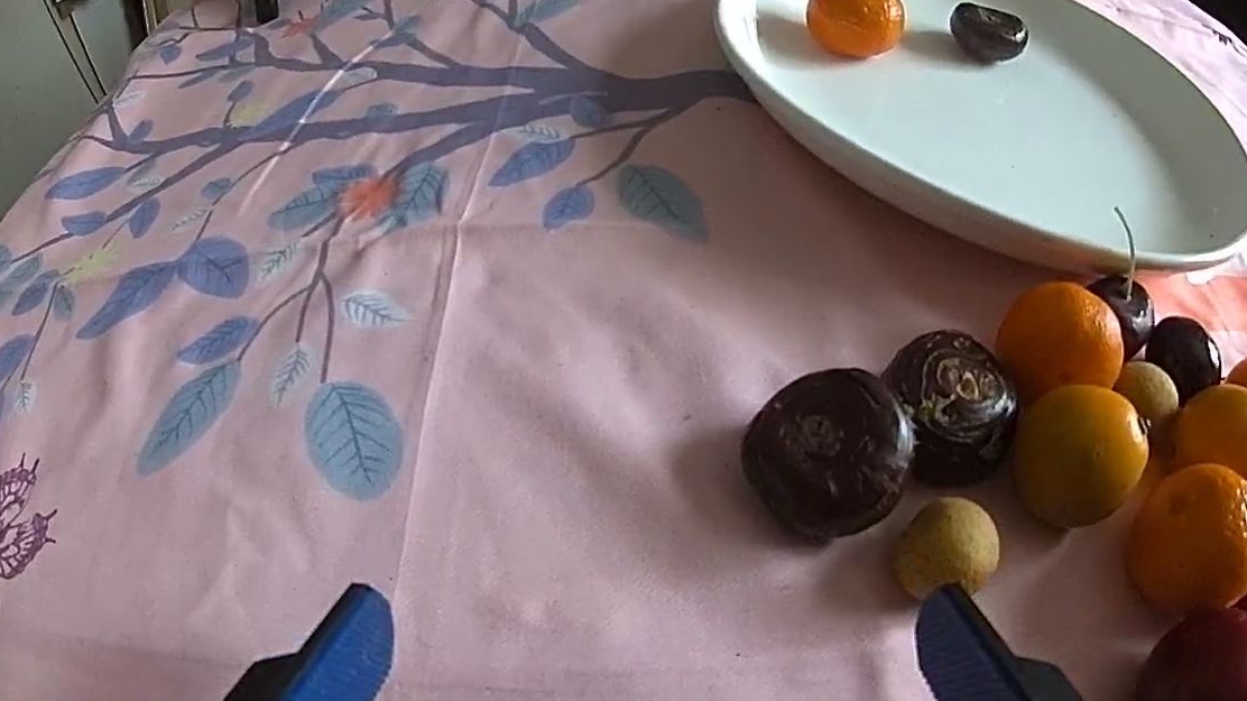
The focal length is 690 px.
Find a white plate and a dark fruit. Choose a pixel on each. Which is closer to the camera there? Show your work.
White plate: at (1022, 158), depth ≈ 23.9 cm
Dark fruit: at (829, 451), depth ≈ 15.1 cm
Comparison: 15.1 < 23.9
Answer: dark fruit
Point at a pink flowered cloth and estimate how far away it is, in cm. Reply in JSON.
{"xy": [430, 284], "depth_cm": 21.0}
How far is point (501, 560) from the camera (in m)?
0.159
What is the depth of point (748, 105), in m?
0.261
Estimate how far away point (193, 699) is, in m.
0.133
